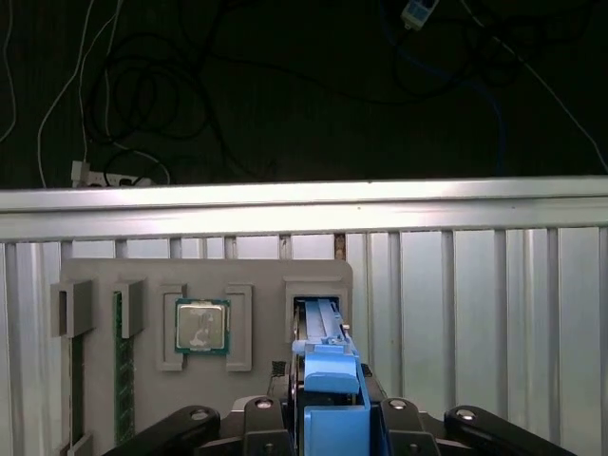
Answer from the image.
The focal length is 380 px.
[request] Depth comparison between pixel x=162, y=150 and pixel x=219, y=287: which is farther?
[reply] pixel x=162, y=150
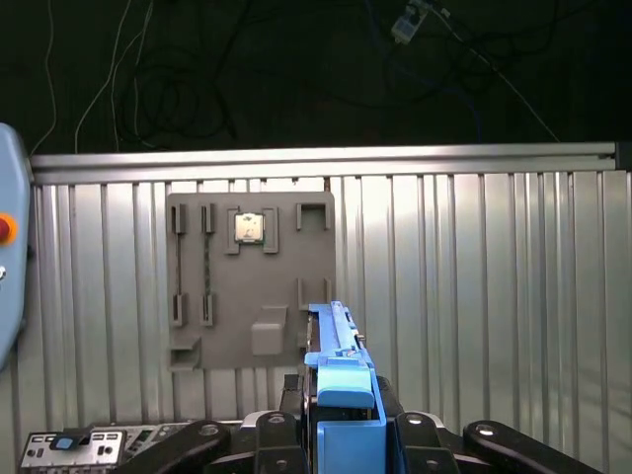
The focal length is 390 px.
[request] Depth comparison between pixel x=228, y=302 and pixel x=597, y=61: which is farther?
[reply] pixel x=597, y=61
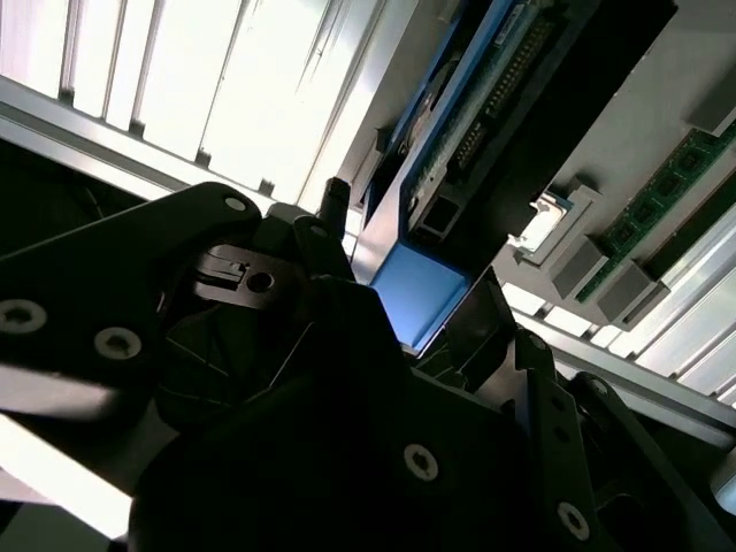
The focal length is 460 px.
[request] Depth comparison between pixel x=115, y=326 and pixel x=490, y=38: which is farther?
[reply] pixel x=490, y=38
